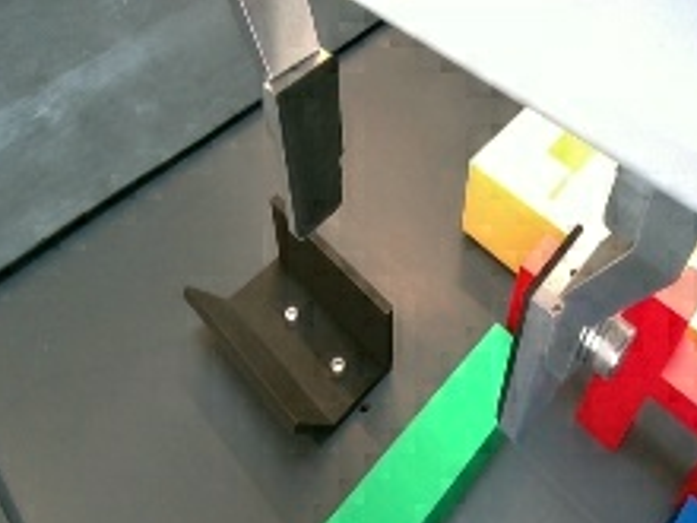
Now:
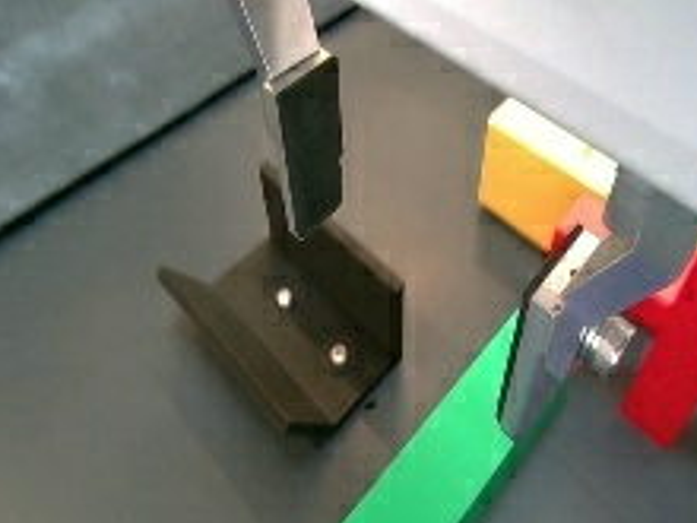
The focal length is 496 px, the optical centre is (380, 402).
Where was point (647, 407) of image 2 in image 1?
[596, 416]
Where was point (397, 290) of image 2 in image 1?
[388, 307]
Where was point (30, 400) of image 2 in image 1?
[72, 398]
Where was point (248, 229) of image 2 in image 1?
[260, 252]
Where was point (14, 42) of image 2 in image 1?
[54, 79]
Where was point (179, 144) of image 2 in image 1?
[196, 167]
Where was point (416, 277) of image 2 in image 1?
[405, 297]
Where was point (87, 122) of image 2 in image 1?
[115, 148]
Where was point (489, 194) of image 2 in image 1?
[471, 221]
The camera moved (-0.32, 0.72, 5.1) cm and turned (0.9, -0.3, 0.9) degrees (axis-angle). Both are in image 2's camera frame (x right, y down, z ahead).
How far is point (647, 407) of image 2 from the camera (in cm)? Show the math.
In image 1: (596, 416)
Lens distortion: small
With the camera's turn undone = (596, 416) rotated by (-0.9, 0.3, -0.9) degrees = (599, 420)
Disparity in x = 599 − 647 = -48 px
Pixels from centre = 599 − 380 = 219 px
Depth = (focal length × move right − pixels from centre × move ahead) / disparity = (496 × (-0.32) − 219 × 5.1) / (-48) = (-158.72 − 1116.9) / (-48) = -1275.62 / (-48) = 26.6 cm
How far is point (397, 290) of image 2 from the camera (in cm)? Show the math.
In image 1: (388, 307)
Lens distortion: small, but non-square pixels can throw off triangulation
Depth ≈ 26.2 cm
